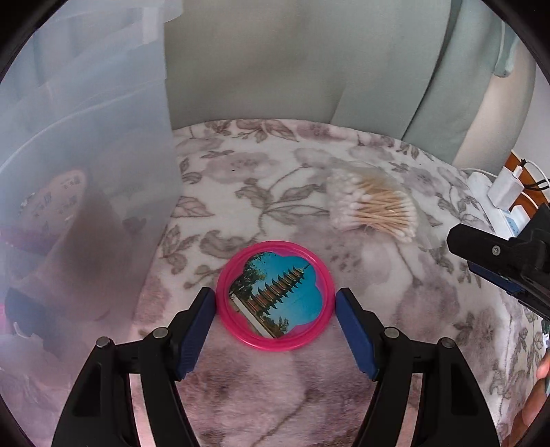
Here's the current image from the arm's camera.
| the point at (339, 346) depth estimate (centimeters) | 10.3 |
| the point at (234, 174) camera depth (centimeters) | 19.3 |
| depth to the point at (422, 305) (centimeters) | 11.6 |
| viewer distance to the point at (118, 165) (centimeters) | 7.6 |
